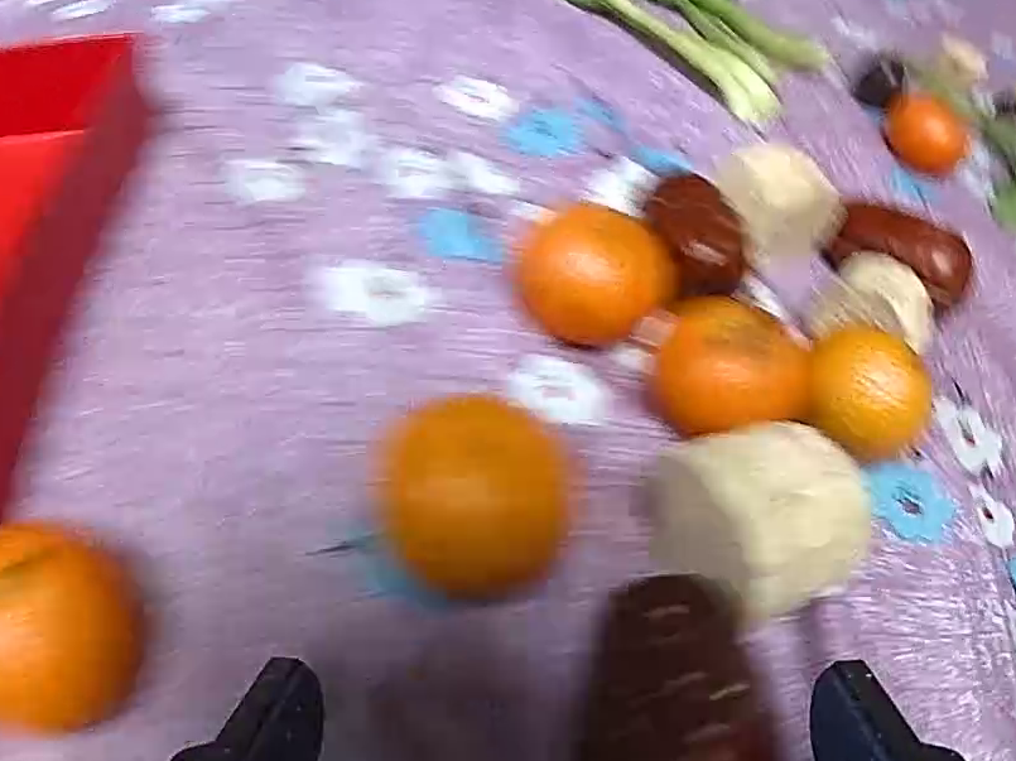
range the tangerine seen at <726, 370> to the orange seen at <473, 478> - 0.06 metres.
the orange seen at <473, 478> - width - 0.03 metres.
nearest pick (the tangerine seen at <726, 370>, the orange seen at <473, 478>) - The orange.
